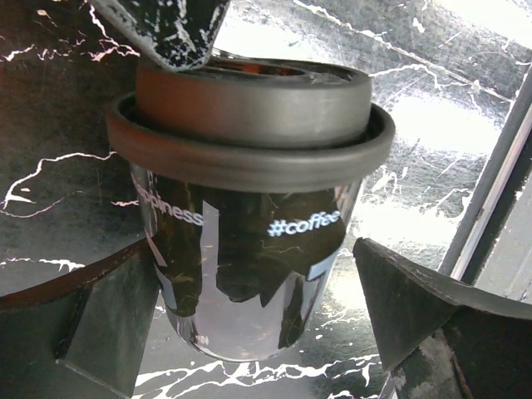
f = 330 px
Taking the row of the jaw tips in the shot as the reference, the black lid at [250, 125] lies above it.
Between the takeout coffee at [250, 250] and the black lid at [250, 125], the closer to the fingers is the takeout coffee.
